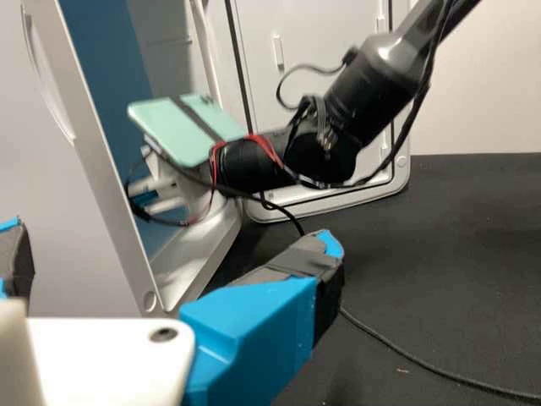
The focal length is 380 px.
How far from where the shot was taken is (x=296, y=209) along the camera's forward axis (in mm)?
580

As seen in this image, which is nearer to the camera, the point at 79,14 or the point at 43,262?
the point at 43,262

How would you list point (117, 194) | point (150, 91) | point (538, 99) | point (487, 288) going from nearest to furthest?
point (117, 194) < point (487, 288) < point (150, 91) < point (538, 99)

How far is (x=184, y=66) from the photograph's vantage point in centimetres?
48.8

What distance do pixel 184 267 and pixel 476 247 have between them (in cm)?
34.3

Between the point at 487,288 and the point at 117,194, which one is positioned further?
the point at 487,288

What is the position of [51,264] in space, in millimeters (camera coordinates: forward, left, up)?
(326, 185, -51)

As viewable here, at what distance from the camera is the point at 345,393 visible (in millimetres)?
301

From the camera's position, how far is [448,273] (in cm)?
41.0

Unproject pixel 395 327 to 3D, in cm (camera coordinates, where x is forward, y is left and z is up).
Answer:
(35.3, -11.7, -11.4)

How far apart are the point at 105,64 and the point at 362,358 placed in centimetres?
40.8

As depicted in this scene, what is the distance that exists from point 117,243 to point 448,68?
0.608 metres

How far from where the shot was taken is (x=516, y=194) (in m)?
0.541

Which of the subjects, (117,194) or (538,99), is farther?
(538,99)

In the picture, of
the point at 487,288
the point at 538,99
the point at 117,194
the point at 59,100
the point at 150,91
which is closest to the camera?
the point at 59,100

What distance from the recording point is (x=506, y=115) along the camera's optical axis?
2.127 feet

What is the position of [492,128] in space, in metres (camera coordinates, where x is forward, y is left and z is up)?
(0.666, -0.388, 0.132)

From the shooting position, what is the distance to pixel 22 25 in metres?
0.248

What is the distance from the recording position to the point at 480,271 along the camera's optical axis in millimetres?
405

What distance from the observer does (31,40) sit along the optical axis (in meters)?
0.252

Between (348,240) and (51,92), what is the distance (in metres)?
0.373

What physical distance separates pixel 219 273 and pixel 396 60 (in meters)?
0.319
